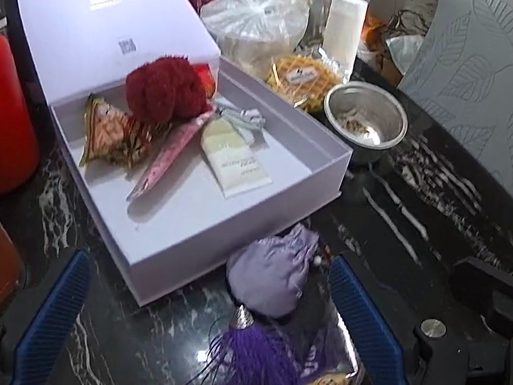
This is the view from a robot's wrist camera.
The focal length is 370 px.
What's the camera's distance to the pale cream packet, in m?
I'd say 0.369 m.
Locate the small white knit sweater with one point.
No small white knit sweater in view, so I can't say.
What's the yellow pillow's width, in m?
I can't find the yellow pillow in this picture.
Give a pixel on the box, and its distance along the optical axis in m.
[303, 147], 0.376 m
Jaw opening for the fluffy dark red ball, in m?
0.065 m wide.
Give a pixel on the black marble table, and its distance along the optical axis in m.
[404, 204], 0.344 m
